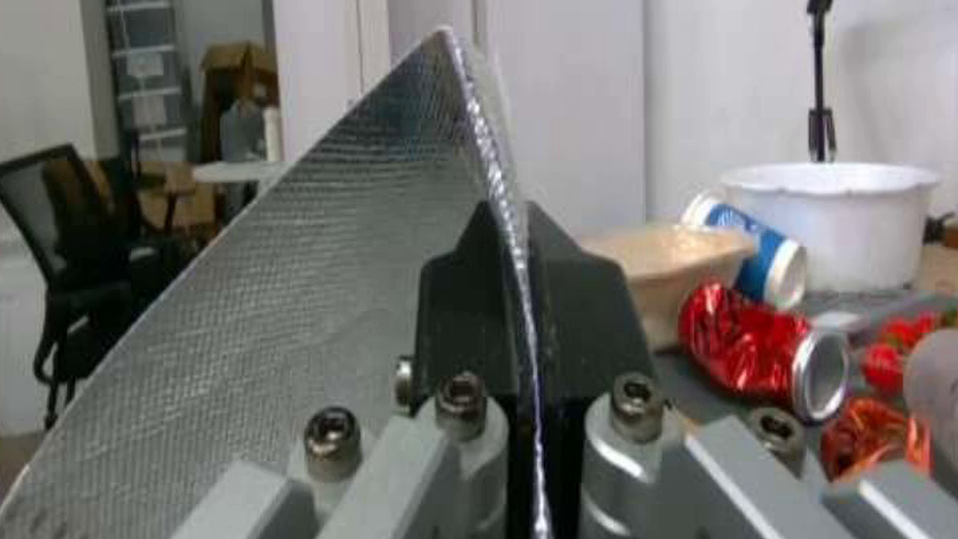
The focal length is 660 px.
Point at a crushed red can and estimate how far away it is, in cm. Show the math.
Position in the image: (763, 353)
Edge pixels: (680, 320), (845, 385)
Span in pixels = sqrt((845 - 680)^2 + (385 - 320)^2) = 177 px
Physical span ≈ 13.0 cm
Depth = focal length * physical span / span in pixels = 660 * 13.0 / 177 = 48.5 cm
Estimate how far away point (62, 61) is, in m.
3.281
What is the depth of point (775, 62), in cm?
120.4
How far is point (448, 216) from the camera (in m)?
0.167
